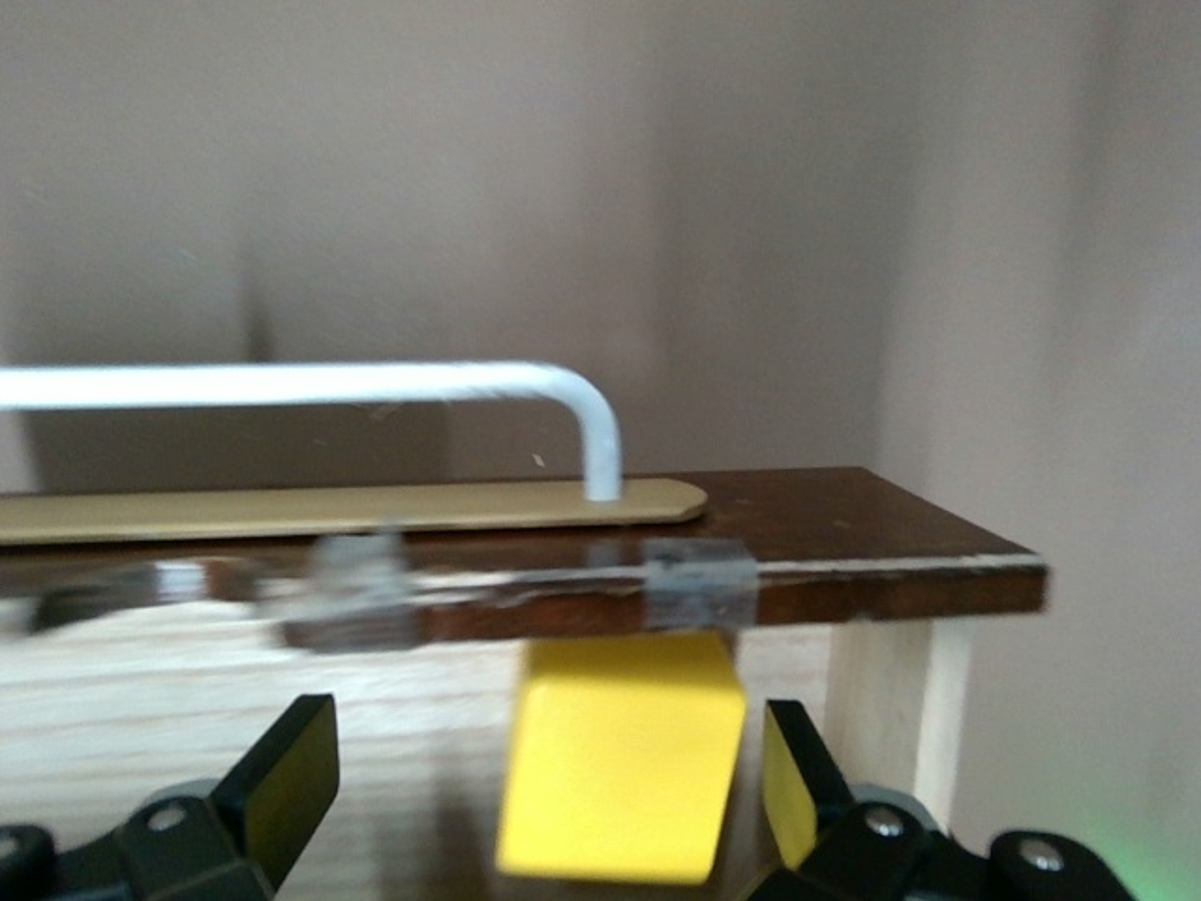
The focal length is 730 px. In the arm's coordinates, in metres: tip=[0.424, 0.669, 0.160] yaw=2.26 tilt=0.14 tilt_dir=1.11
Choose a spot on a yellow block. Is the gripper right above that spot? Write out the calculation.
Yellow block: pixel (620, 781)
Where the gripper would land: (557, 717)
Error right in the image ~ 0.014 m
Error up in the image ~ -0.016 m
Image right, in the arm's axes = (cos(yaw), sin(yaw)) = (cos(2.26), sin(2.26)) = (-0.636, 0.772)
Image up, in the arm's axes = (-sin(yaw), cos(yaw)) = (-0.772, -0.636)
Move = error right * image right + error up * image up = 0.014 * (-0.636, 0.772) + (-0.016) * (-0.772, -0.636) = (0.003, 0.021) m
Target = tip + move = (0.424, 0.669) + (0.003, 0.021) = (0.427, 0.690) m
Distance to move = sqrt(0.003**2 + 0.021**2) = 0.021 m
Lined up (within 0.02 m)? 0.021 >= 0.02, so no
